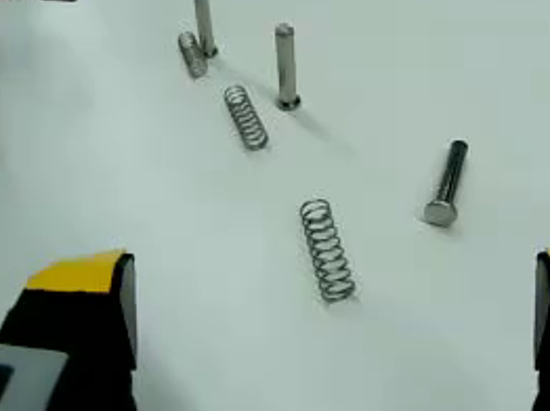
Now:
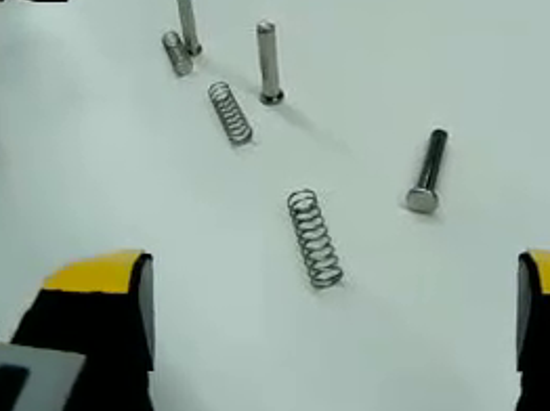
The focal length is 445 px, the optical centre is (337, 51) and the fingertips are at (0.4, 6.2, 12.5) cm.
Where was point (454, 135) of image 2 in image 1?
[472, 147]
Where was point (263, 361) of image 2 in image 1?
[268, 372]
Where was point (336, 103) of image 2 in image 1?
[352, 110]
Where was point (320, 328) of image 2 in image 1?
[329, 339]
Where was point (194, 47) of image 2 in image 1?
[209, 49]
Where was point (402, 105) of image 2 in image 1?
[419, 113]
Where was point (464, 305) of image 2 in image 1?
[479, 317]
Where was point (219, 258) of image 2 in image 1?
[227, 266]
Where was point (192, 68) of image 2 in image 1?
[207, 70]
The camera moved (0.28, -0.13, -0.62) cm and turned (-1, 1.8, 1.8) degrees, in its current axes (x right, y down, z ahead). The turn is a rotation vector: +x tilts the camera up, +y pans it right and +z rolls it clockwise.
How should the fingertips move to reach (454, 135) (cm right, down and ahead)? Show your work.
In image 1: (472, 147)
Lens distortion: small
Corrected for the turn = (472, 147) rotated by (1, -1.8, -1.8) degrees = (459, 134)
Shift in x = 459 - 454 = 5 px, too small to triangulate
Estimated depth ~ 27.1 cm
Right of the camera ~ 7.4 cm
Down from the camera ~ 5.3 cm
From the fingertips = (right, down, depth) - fingertips = (7.4, 5.3, 27.1) - (0.4, 6.2, 12.5) = (7.0, -0.9, 14.6) cm
Between the fingers? no
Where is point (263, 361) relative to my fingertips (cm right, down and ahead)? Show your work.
In image 1: (268, 372)
Lens distortion: too large to triangulate
Estimated depth ~ 14.9 cm
Right of the camera ~ -3.1 cm
Down from the camera ~ 12.8 cm
From the fingertips = (right, down, depth) - fingertips = (-3.1, 12.8, 14.9) - (0.4, 6.2, 12.5) = (-3.5, 6.6, 2.4) cm
Between the fingers? no
